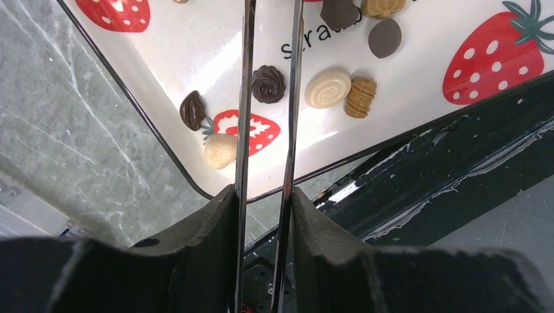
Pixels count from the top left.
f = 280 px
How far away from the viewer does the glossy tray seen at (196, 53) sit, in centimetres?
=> Maybe 21.8 cm.
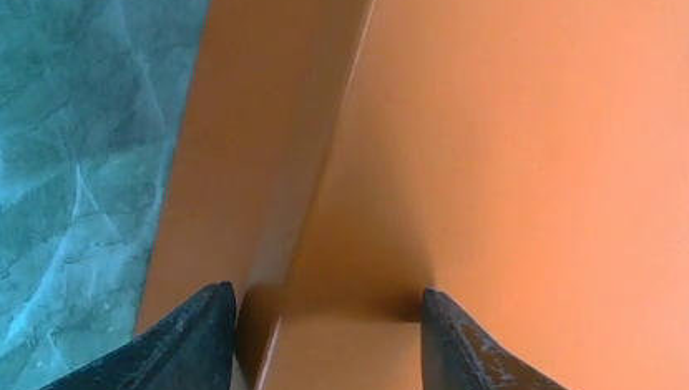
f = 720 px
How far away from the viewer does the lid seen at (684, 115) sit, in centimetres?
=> Maybe 16.5 cm.
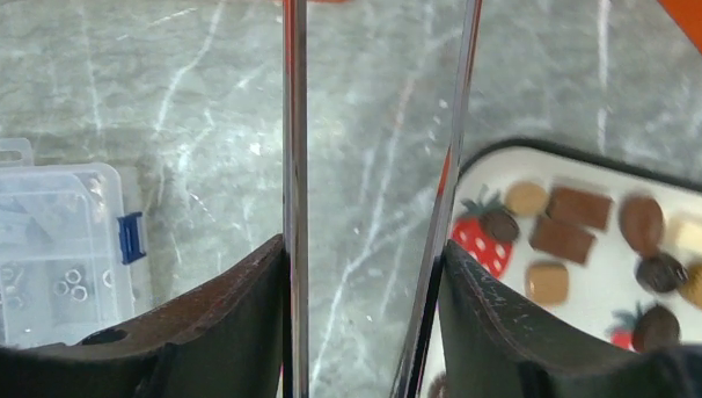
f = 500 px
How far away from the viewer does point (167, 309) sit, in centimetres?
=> Maybe 9.3 cm.
